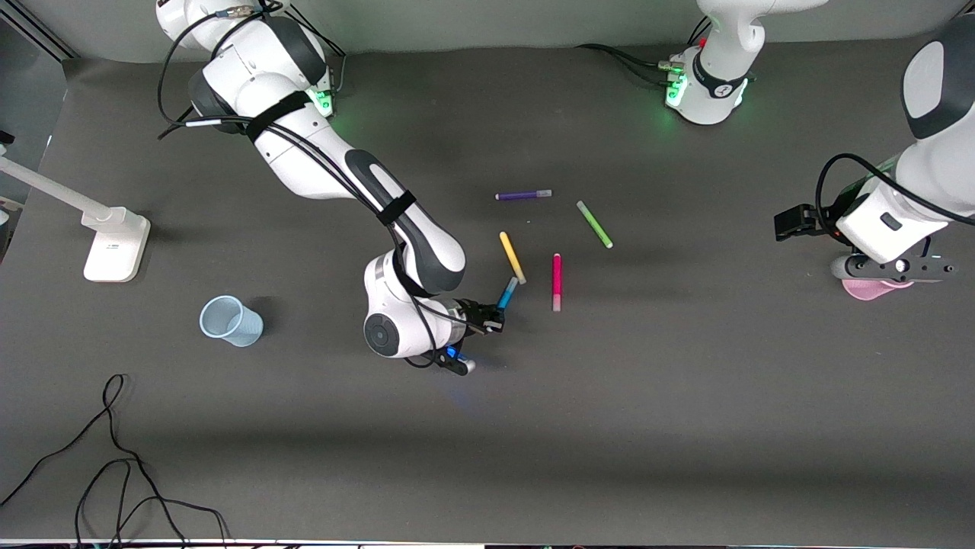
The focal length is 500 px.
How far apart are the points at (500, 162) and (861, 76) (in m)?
0.950
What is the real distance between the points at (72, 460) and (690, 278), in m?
1.346
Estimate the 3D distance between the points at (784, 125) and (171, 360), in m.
1.521
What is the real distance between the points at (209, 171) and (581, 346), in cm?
100.2
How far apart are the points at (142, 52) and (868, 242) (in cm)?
167.6
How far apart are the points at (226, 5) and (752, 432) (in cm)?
117.2
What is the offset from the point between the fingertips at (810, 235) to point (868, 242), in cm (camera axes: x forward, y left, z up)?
-19.9, 7.0, -2.3
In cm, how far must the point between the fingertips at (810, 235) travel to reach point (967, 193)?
27.9
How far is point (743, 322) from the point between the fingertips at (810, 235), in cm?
37.8
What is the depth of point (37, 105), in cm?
235.5
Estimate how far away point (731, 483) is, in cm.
94.2
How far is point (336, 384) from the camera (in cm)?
104.2
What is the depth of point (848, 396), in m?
0.987
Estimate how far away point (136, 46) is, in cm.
134.0
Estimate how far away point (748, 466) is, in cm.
95.2
